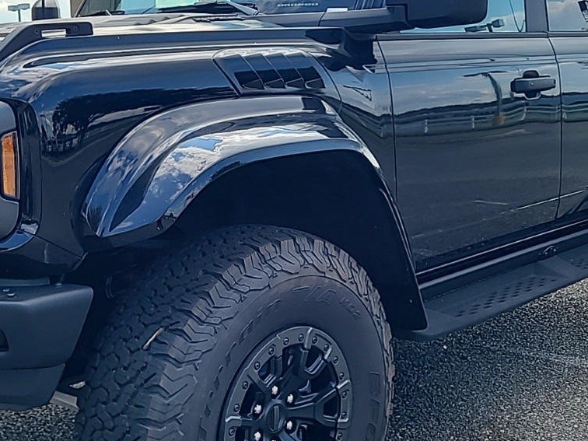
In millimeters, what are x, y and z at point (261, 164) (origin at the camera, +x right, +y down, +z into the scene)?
(-81, -140, 2303)

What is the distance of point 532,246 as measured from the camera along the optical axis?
12.3ft

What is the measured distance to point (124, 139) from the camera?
83.6 inches

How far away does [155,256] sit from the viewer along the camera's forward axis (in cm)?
238

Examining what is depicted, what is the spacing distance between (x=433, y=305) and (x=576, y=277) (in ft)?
2.76

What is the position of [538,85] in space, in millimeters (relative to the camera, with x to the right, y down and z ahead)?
(892, -496, 3430)

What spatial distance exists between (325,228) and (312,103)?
0.41m

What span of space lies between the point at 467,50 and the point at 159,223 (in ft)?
5.19

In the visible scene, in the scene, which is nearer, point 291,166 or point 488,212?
point 291,166

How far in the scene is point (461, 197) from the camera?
10.4 ft

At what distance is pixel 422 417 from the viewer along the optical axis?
347cm

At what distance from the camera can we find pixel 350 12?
276 centimetres

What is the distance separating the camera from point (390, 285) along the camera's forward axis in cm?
280

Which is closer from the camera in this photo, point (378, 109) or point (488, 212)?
point (378, 109)

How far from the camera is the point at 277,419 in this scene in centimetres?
228

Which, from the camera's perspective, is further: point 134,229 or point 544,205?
point 544,205

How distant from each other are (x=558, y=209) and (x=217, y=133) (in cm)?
201

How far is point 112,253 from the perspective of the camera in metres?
2.23

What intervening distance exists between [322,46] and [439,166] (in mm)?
618

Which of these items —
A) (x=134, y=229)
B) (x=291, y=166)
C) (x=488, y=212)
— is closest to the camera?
(x=134, y=229)

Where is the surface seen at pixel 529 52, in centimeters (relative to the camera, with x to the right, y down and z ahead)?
(87, -62, 346)

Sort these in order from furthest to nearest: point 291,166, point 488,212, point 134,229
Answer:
point 488,212 → point 291,166 → point 134,229

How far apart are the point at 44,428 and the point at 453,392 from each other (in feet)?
5.22
